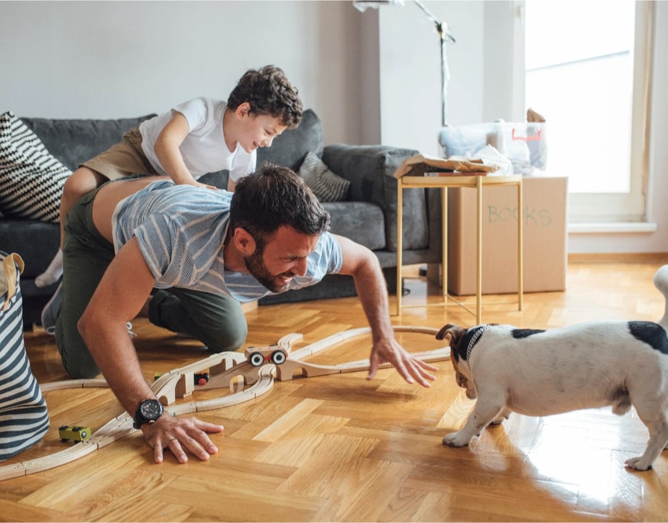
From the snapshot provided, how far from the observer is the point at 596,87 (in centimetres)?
377

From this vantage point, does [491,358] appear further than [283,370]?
No

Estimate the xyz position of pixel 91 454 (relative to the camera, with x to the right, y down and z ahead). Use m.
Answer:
(-0.46, 0.36, 1.35)

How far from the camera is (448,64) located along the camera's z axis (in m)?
3.60

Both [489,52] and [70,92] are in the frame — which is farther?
[489,52]

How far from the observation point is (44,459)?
4.21 feet

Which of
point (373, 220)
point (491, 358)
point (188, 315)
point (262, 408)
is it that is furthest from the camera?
point (373, 220)

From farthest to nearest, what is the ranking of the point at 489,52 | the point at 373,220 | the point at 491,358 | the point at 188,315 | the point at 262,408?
1. the point at 489,52
2. the point at 373,220
3. the point at 188,315
4. the point at 262,408
5. the point at 491,358

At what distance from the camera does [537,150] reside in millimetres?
2939

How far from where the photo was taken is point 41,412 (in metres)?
1.42

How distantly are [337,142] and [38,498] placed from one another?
2832 millimetres

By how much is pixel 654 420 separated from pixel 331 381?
81cm

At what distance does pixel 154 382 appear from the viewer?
1.74 meters

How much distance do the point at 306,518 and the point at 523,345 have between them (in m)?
0.49

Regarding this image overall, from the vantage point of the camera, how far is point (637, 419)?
4.81 feet

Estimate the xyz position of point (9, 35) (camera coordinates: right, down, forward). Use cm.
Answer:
(-138, -96, 303)

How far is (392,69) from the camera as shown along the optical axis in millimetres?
3561

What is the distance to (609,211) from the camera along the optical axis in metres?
3.85

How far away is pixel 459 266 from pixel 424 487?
1.75 metres

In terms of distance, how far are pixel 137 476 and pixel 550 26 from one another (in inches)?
131

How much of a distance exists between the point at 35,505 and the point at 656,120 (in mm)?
3474

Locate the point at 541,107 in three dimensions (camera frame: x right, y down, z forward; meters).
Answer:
(1.12, -0.83, 3.86)
